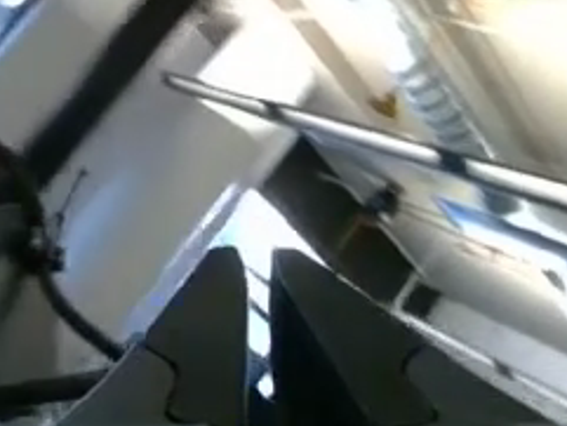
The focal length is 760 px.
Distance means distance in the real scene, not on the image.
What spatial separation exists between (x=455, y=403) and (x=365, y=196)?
230.80 inches

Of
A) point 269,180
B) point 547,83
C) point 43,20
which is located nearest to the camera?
point 547,83

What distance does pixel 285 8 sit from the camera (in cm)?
450.5

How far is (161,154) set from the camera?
5103 millimetres

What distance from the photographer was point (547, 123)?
3987 mm

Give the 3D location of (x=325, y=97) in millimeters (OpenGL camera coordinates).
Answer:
(264, 758, -5022)

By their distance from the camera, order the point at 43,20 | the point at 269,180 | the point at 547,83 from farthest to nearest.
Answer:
the point at 269,180 > the point at 43,20 > the point at 547,83

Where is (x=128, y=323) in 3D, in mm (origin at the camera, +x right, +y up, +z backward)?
(-1028, -724, -4990)

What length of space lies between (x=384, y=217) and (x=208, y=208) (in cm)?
142.7

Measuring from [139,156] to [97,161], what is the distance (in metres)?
0.287

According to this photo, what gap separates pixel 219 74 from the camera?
4995 millimetres

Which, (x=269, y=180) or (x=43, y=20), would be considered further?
(x=269, y=180)

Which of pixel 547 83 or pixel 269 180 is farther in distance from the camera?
pixel 269 180

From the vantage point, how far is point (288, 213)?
222.65 inches

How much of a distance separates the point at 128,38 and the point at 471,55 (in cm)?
344.1

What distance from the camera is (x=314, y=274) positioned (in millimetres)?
96

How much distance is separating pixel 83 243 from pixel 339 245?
6.397ft

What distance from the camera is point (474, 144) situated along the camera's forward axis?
404.7 centimetres

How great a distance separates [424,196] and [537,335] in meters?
1.263

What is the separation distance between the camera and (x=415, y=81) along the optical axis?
375.3 centimetres

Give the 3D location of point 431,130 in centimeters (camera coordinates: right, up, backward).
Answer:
(75.3, 43.2, -404.8)

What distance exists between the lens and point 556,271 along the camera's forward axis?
4553 mm
